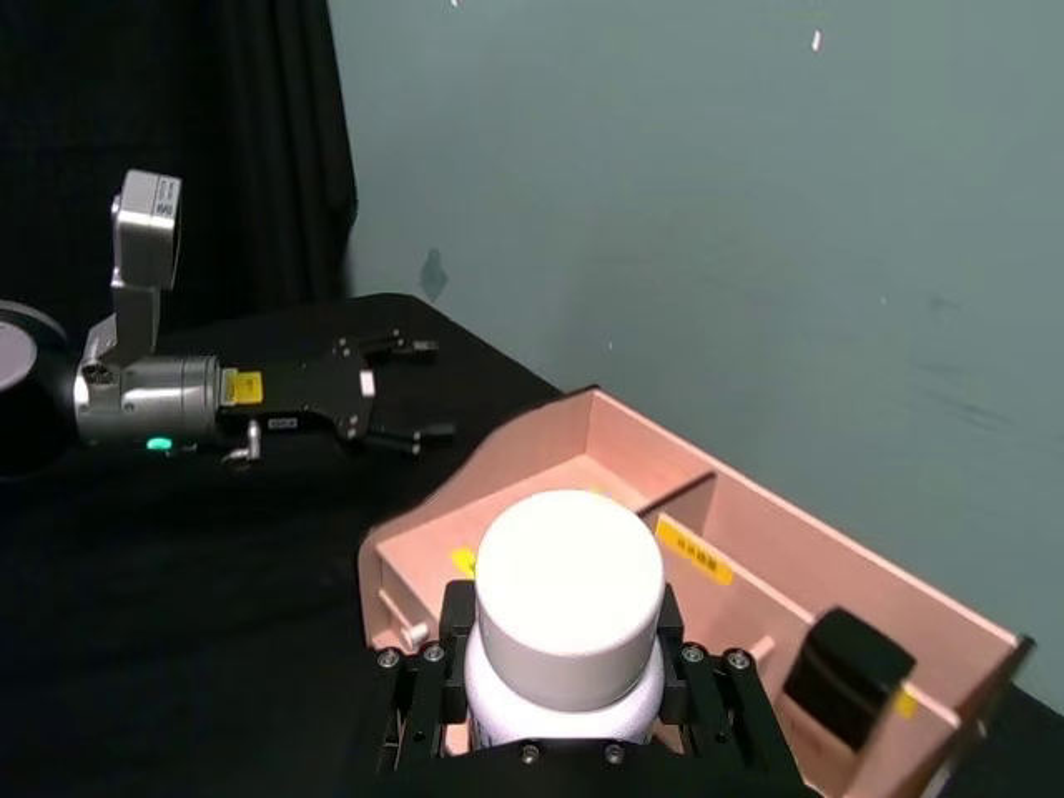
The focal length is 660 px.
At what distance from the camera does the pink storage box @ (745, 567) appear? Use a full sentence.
The image puts the pink storage box @ (745, 567) at a depth of 392 mm.
